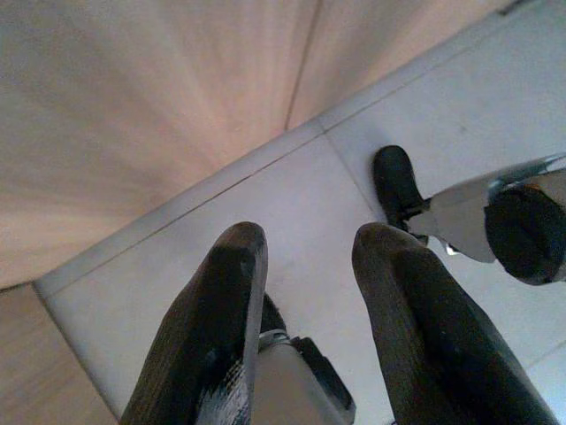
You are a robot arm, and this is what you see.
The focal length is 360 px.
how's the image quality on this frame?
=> Dim and a bit soft, grainy
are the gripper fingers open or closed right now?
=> Open, with a gap between them
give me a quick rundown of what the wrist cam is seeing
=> Two dark gripper fingers reach in from the bottom edge over a pale tiled floor. Light wood-look panels run across the top left. On the right and at the bottom there are grey and black parts that look like pieces of robot or equipment.
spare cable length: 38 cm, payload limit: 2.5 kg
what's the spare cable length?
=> 38 cm
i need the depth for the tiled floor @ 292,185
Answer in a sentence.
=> It's about 25.2in away.
